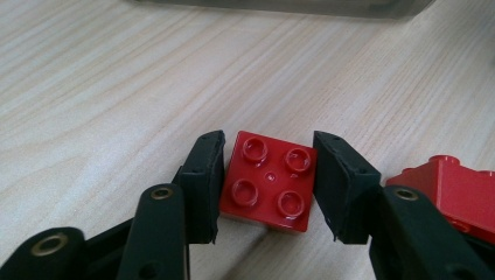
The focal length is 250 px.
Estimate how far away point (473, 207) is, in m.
0.08
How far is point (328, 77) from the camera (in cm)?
13.6
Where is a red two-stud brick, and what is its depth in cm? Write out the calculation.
Position in the image: (266, 193)
Edge pixels: (228, 171), (312, 192)
Apparent size = sqrt((312 - 228)**2 + (192 - 171)**2) = 87 px
Real size ~ 3.0 cm
Depth = focal length * real size / apparent size = 250 * 3.0 / 87 = 8.6 cm
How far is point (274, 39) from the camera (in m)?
0.14
